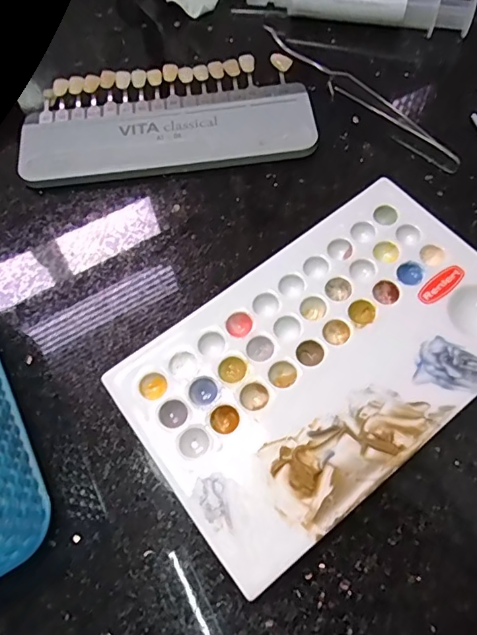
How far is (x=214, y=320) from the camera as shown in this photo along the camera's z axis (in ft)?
0.628

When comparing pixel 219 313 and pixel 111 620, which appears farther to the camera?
pixel 219 313

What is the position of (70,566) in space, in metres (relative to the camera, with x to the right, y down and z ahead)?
(-0.058, 0.086, 0.165)

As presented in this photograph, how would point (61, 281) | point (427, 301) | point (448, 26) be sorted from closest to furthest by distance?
point (427, 301)
point (61, 281)
point (448, 26)

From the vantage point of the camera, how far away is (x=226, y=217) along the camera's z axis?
8.92 inches

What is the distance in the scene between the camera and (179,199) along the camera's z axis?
0.232m

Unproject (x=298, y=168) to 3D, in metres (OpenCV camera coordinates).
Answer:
(0.030, -0.074, 0.237)

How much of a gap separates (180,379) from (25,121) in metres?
0.170

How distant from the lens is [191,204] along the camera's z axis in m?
0.231

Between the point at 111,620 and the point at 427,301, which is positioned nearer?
the point at 111,620

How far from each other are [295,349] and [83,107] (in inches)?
6.99

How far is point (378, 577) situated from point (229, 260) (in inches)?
5.36

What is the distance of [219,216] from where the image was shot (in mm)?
227

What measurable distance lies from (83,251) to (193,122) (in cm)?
8.8

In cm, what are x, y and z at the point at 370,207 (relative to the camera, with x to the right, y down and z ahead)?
(5.9, -4.9, 21.2)

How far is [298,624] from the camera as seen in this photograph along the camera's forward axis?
156 mm

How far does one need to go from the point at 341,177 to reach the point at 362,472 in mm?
140

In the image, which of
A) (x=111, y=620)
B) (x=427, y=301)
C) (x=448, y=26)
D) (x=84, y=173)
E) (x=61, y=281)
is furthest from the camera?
(x=448, y=26)

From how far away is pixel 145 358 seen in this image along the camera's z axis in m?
0.186

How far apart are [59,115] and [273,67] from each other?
11.8 centimetres

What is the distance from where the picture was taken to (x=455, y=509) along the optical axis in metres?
0.168

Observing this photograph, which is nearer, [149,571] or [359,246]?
[149,571]

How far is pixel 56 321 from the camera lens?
0.680ft
